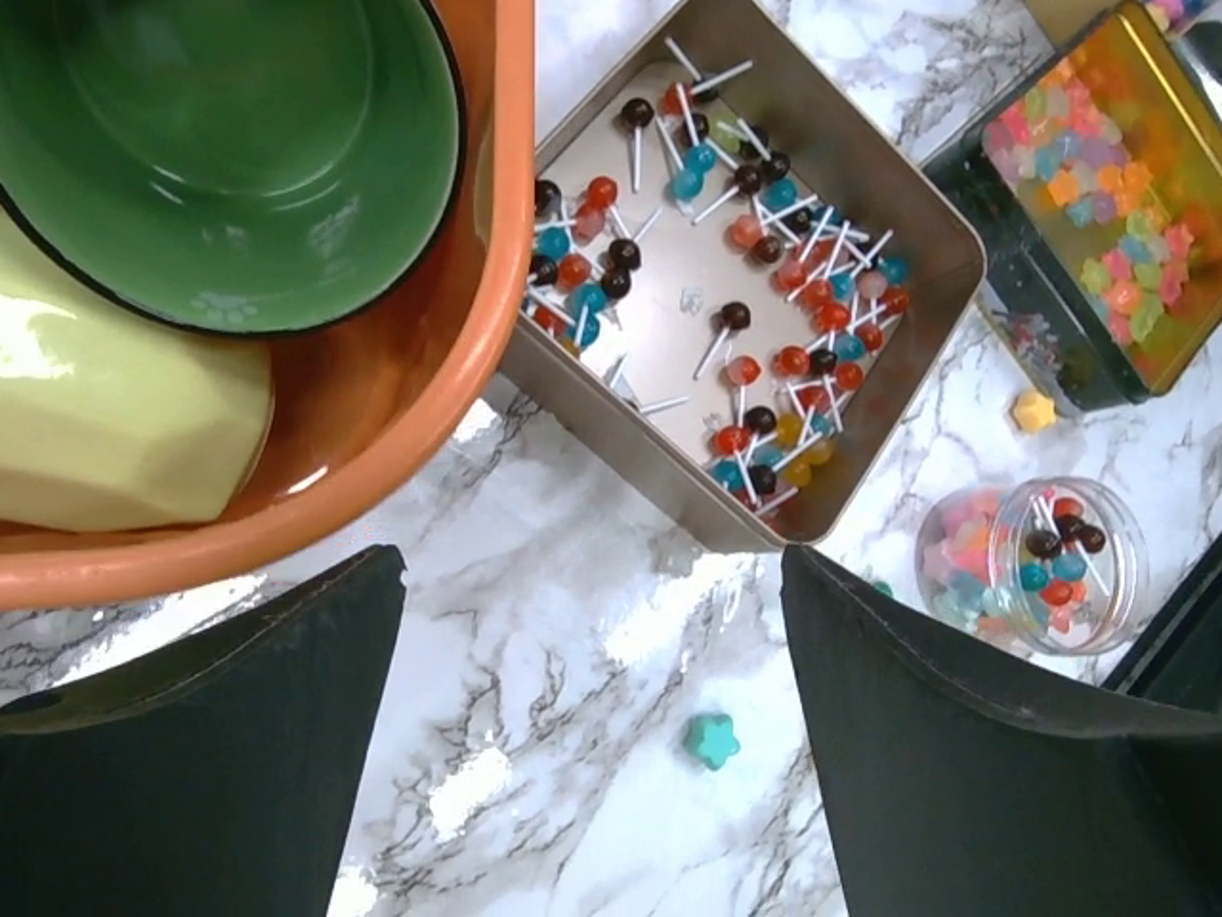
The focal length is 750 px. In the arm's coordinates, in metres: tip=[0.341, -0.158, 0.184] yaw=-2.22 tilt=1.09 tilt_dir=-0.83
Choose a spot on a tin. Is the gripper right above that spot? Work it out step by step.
Tin: pixel (1041, 316)
Spot straight below the gripper: (468, 584)
Error right in the image ≈ 0.290 m
Error up in the image ≈ 0.141 m
Image right, in the arm's axes = (cos(yaw), sin(yaw)) = (cos(-2.22), sin(-2.22)) = (-0.605, -0.797)
Image up, in the arm's axes = (-sin(yaw), cos(yaw)) = (0.797, -0.605)
Move = error right × image right + error up × image up = 0.290 × (-0.605, -0.797) + 0.141 × (0.797, -0.605) = (-0.063, -0.316) m
New position = tip + move = (0.341, -0.158) + (-0.063, -0.316) = (0.278, -0.474) m
Distance to move = √((-0.063)² + (-0.316)²) = 0.322 m
Lined up (within 0.02 m)? 0.322 ≥ 0.02, so no
